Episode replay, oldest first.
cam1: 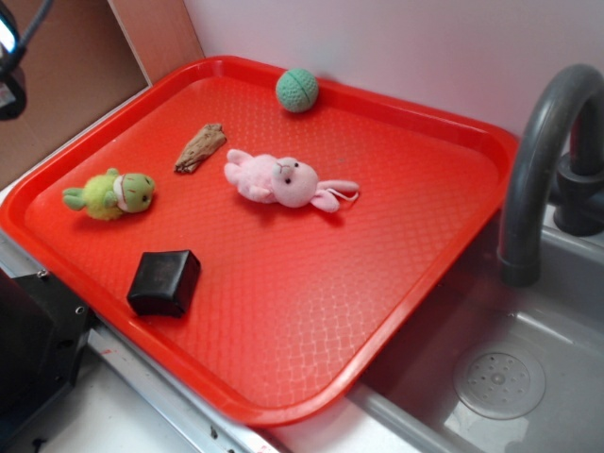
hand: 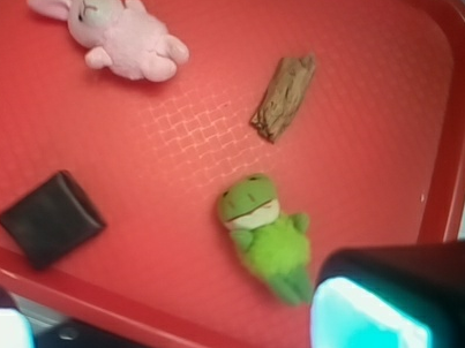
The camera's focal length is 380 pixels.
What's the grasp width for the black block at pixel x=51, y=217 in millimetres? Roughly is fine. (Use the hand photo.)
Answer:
roughly 52 mm
